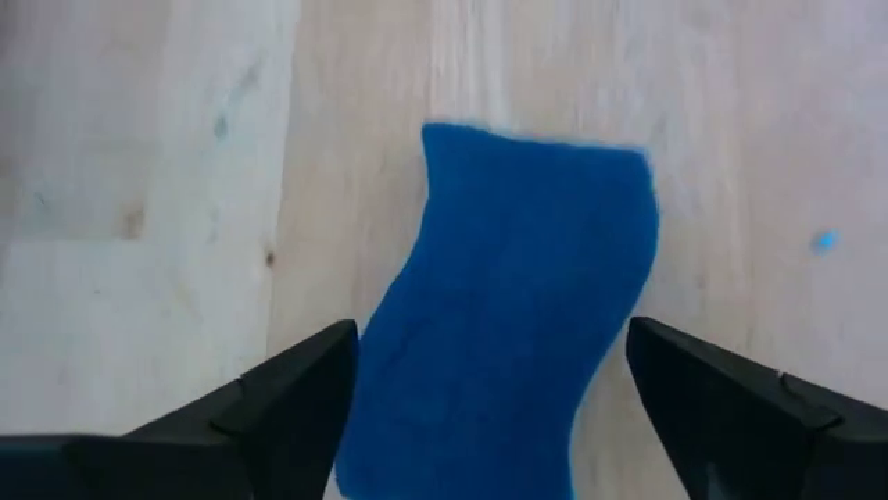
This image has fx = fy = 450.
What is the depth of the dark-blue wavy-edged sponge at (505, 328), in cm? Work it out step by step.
Physical size ~ 6.5 cm
Opposite edges: (386, 292), (603, 358)
Size in pixels = sqrt((603 - 386)**2 + (358 - 292)**2) = 227 px
Distance from the camera = focal length * physical size / size in pixels = 450 * 6.5 / 227 = 12.9 cm
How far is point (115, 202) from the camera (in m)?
0.15
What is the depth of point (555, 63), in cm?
14.3
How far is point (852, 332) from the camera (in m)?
0.12
